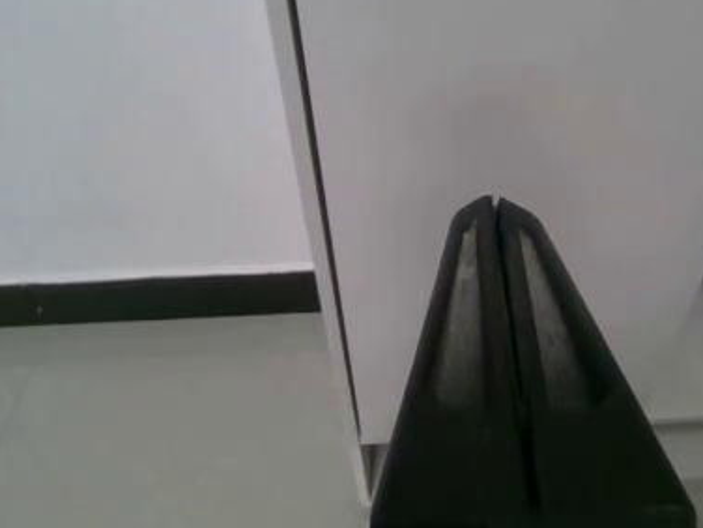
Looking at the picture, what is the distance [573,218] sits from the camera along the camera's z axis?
30.5 cm

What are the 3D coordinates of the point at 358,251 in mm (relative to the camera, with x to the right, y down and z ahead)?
(4, -6, 318)

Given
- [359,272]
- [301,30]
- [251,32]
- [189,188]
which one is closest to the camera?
[301,30]

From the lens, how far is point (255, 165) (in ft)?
1.98

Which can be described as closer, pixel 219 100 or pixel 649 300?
pixel 649 300

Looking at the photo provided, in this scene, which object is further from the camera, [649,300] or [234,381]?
[234,381]

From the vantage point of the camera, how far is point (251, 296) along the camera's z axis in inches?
28.46

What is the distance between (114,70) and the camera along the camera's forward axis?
539mm

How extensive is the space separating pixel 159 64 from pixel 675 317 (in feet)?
1.47

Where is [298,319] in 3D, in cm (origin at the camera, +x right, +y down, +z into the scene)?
(-5.9, 6.4, 73.6)

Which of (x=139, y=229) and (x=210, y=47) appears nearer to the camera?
(x=210, y=47)

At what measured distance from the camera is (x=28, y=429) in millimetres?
682

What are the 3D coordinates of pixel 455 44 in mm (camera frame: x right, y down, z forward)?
(41, -87, 237)

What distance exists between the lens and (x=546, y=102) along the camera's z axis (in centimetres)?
25.6

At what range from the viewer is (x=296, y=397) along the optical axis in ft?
2.20

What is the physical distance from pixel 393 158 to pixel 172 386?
500 mm

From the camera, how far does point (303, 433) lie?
0.64 meters

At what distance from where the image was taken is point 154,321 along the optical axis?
2.473 ft

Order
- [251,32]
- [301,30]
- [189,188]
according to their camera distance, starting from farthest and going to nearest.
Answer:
[189,188] > [251,32] > [301,30]

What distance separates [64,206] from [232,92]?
0.23 m

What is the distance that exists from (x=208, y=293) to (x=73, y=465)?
210 mm

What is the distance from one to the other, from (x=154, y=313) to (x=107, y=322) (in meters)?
0.06

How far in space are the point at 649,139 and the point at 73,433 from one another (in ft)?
2.05
